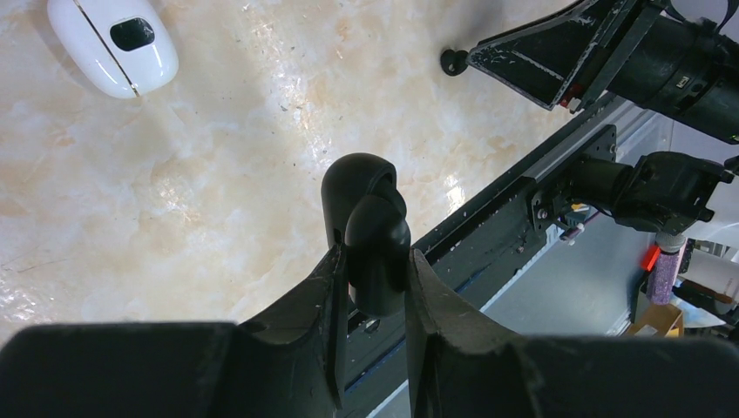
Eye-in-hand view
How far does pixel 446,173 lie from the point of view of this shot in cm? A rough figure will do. Approximately 38 centimetres.
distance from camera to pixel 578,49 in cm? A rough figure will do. It's about 27 centimetres away.
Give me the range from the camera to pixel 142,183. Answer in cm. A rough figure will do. Roughly 23 centimetres.
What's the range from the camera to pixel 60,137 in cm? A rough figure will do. I'd say 20 centimetres.
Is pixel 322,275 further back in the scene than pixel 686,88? no
